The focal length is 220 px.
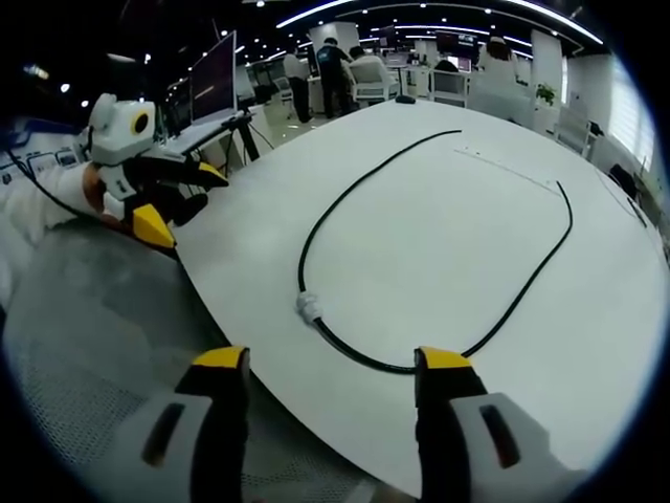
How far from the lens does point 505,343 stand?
160 mm

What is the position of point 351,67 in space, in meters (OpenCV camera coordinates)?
(0.191, -2.164, 1.893)

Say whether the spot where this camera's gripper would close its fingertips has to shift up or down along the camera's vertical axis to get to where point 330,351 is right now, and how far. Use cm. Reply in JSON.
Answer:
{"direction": "down", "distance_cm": 3.2}

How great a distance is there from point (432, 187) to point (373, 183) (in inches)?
4.17

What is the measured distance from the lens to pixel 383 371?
176mm

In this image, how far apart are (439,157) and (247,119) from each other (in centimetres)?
49.6

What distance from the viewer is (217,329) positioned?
0.248 m

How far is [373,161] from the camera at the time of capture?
0.430 meters

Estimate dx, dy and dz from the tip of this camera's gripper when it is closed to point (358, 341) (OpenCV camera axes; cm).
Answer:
(1.9, 2.2, 7.5)

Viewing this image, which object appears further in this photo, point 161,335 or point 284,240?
point 284,240

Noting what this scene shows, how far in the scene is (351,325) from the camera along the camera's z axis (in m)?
0.213

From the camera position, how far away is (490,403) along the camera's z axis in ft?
0.142

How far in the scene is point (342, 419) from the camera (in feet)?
0.497

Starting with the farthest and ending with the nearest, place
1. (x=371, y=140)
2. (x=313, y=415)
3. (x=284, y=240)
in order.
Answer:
(x=371, y=140)
(x=284, y=240)
(x=313, y=415)

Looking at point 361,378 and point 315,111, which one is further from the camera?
point 315,111

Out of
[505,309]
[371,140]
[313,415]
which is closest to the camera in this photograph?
[313,415]

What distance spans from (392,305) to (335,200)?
8.10 inches

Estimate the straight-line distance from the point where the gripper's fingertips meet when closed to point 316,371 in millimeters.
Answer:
81

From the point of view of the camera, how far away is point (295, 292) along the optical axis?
251 millimetres

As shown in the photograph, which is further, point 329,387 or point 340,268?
point 340,268

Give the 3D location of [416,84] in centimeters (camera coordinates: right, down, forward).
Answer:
(189.4, -394.2, 377.2)

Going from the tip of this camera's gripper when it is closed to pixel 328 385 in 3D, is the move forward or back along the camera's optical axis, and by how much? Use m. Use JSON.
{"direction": "forward", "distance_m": 0.051}

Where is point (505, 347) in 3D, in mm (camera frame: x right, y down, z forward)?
(170, 94, 157)

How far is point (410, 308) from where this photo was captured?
212 mm

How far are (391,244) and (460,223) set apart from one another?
112 mm

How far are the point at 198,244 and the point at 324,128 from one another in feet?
1.785

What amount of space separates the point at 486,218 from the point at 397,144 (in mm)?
309
